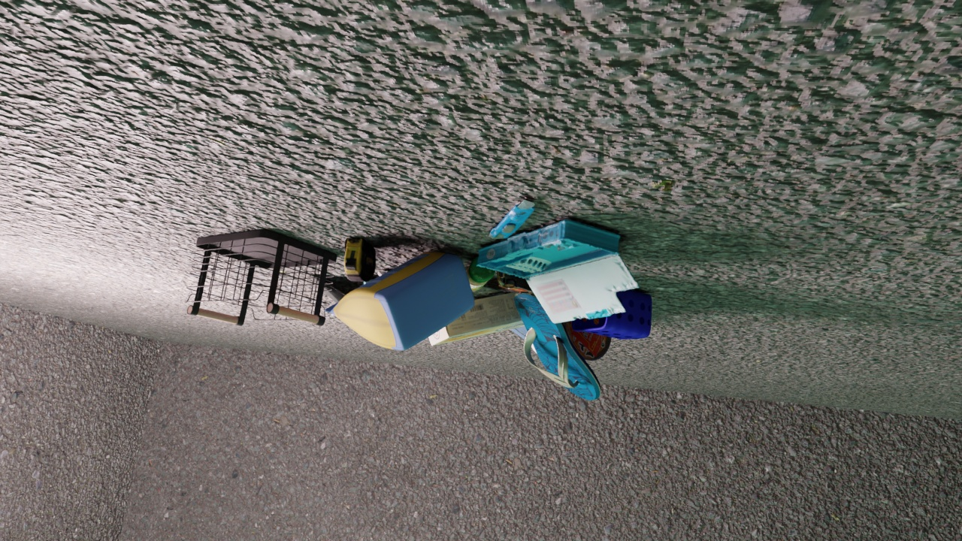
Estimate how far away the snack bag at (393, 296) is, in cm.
110.1
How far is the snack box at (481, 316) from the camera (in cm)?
126.3
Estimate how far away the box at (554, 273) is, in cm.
97.8
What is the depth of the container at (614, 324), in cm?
120.1
